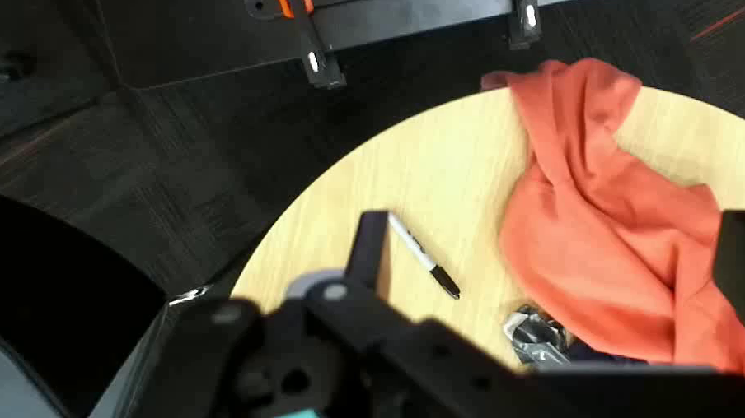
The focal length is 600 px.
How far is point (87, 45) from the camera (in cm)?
137.9
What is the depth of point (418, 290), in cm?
74.7
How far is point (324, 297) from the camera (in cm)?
11.3
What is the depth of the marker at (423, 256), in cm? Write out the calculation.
True size ≈ 13.5 cm
Edges: (388, 216), (459, 297)
Apparent size = √((459 − 388)² + (297 − 216)²) = 108 px
Distance from the camera = focal length × true size ÷ apparent size = 600 × 13.5 ÷ 108 = 75.0 cm
